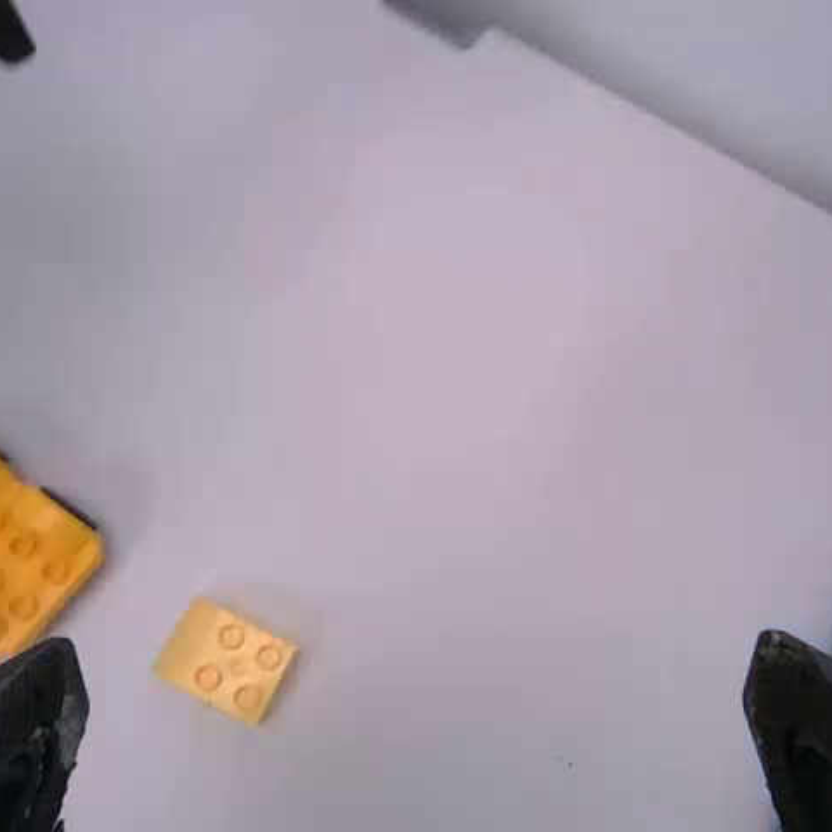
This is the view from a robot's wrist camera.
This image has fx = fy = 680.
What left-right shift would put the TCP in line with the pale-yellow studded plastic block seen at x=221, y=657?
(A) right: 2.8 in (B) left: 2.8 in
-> B
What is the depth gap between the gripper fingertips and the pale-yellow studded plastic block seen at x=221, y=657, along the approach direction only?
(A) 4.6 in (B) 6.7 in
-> A
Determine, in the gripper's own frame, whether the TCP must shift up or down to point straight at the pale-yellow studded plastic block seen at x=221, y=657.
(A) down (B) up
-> A
